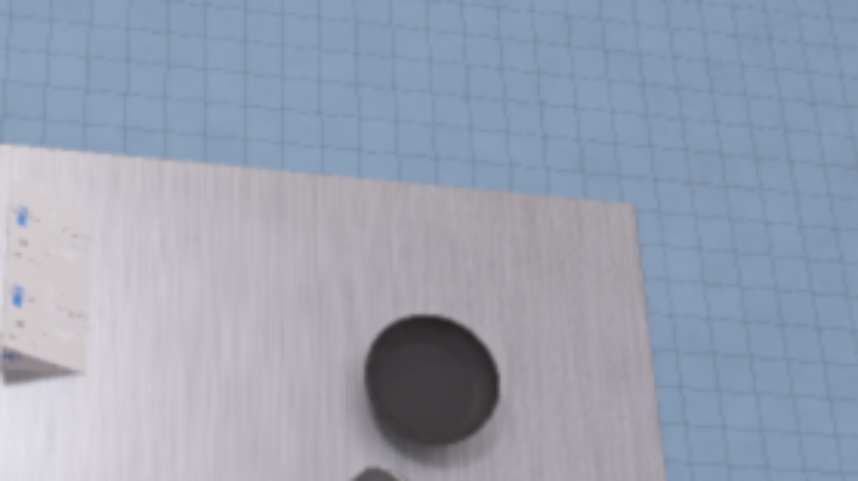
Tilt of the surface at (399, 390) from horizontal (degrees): 0
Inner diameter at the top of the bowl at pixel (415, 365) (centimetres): 8.1
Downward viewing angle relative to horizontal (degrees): 57
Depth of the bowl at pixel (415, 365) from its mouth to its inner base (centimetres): 1.7
